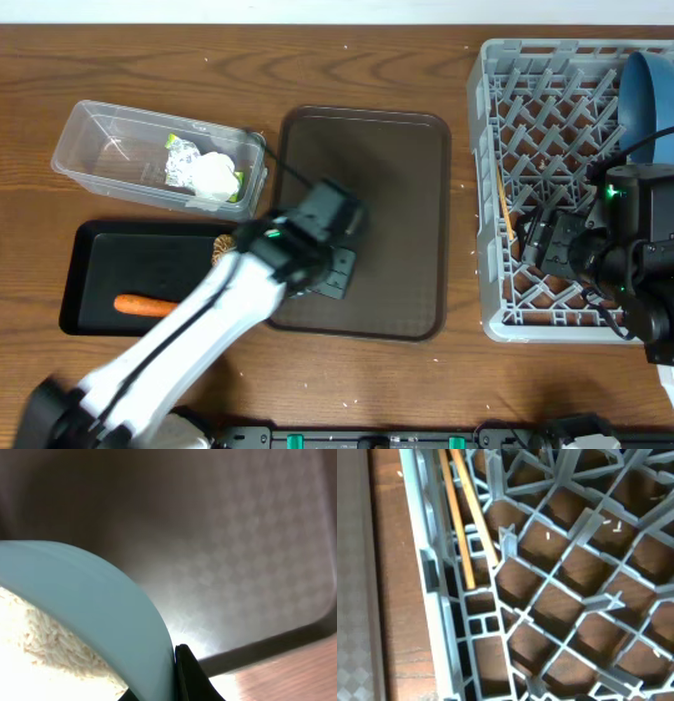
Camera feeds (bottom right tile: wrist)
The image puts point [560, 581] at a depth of 35 cm.
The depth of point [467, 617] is 33 cm.
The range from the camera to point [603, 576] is 35 cm.
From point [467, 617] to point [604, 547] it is 12 cm.
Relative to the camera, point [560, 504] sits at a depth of 35 cm.
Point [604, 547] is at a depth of 35 cm.
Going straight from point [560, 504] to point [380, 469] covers 17 cm.
